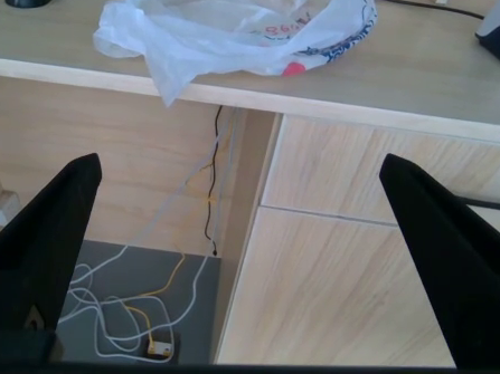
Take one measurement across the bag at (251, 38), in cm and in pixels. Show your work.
Real size ≈ 28.3 cm
Edge pixels: (94, 38), (362, 38)
Size in pixels = 362 - 94 = 268 px
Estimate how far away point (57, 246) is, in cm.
9.2
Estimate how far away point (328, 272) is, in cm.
53.4
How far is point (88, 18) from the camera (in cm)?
45.4
